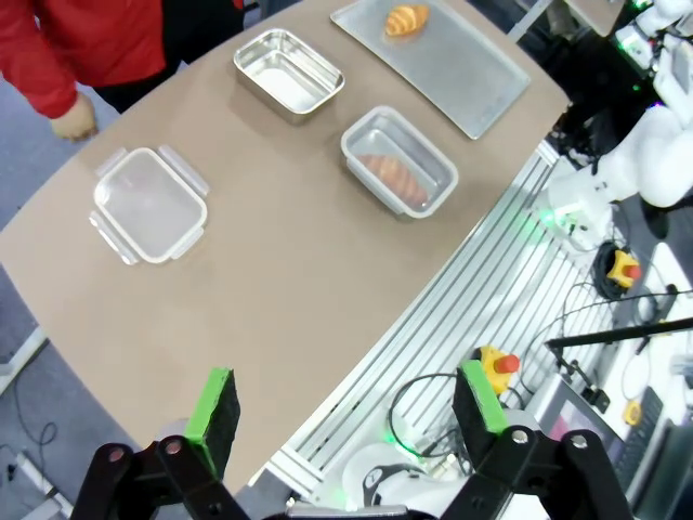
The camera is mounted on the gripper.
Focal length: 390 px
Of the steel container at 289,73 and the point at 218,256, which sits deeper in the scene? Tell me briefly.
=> The steel container at 289,73, I'd say.
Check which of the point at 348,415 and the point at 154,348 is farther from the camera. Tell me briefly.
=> Farther: the point at 348,415
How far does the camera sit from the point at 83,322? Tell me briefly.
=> Estimated at 512mm.
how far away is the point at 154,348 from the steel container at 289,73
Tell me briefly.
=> Straight line: 539mm.
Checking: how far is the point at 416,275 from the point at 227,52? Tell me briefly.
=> About 552mm apart.
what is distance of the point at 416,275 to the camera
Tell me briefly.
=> I'd say 650mm.
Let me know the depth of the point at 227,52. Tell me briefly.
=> 660mm from the camera.
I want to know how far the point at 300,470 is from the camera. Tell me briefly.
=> Depth: 671mm.
